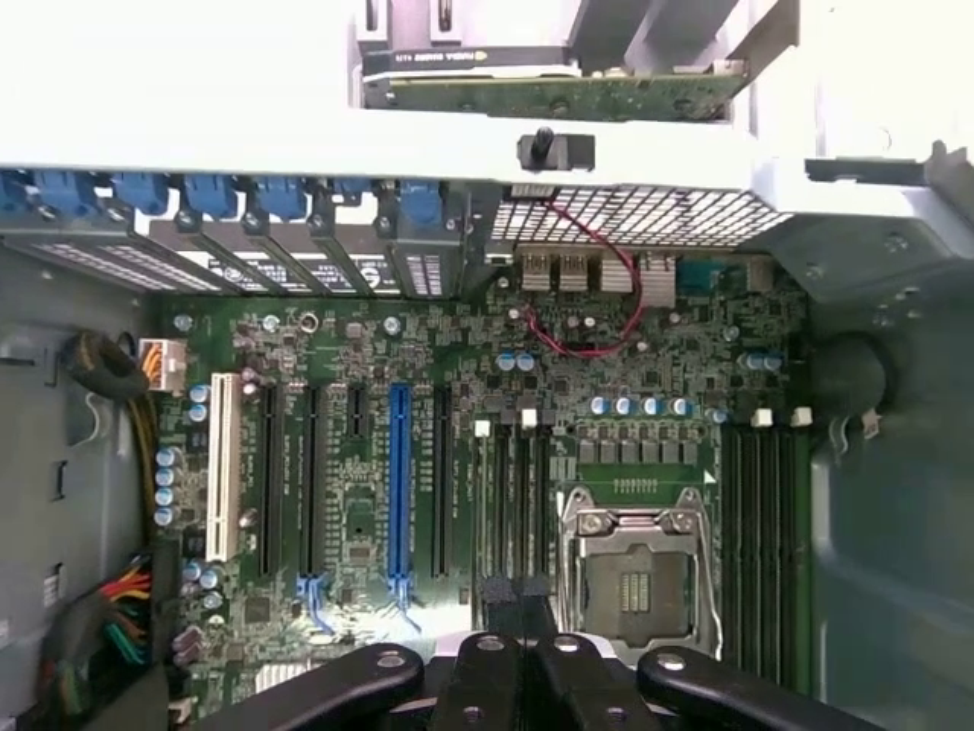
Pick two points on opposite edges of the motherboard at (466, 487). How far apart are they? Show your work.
Physical size ≈ 31.6 cm
Opposite edges: (161, 508), (806, 464)
Size in the image = √((806 - 161)² + (508 - 464)²) = 646 px
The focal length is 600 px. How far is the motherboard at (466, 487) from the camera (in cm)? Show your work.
Distance = focal length · physical size / size in the image = 600 · 31.6 / 646 = 29.3 cm
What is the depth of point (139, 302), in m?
0.280
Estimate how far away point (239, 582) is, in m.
0.285
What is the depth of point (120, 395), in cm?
23.5
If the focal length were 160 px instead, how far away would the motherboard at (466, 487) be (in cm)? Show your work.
Distance = focal length · physical size / size in the image = 160 · 31.6 / 646 = 7.8 cm
